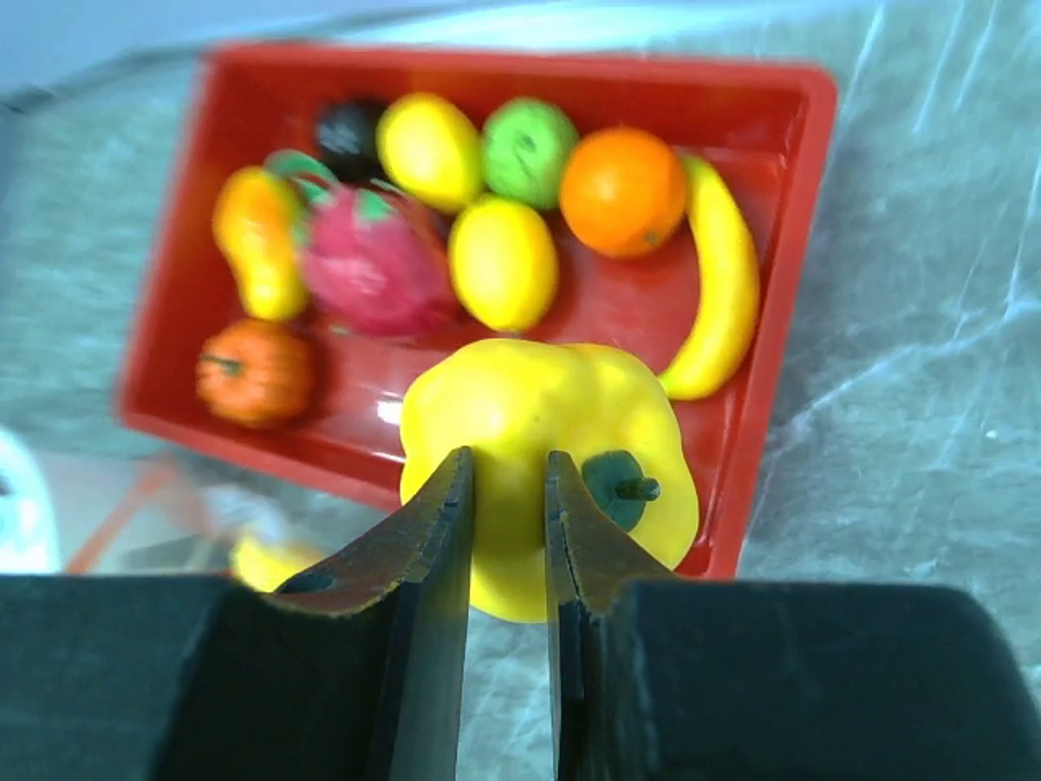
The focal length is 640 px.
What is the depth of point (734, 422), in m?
0.392
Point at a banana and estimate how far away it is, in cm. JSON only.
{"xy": [709, 357], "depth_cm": 37.8}
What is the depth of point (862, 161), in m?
0.398
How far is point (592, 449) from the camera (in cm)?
16.0
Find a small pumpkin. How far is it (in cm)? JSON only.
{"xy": [254, 375], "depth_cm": 45.2}
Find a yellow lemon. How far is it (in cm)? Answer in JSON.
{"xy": [500, 243], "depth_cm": 39.7}
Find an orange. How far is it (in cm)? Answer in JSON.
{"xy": [623, 187], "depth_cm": 36.5}
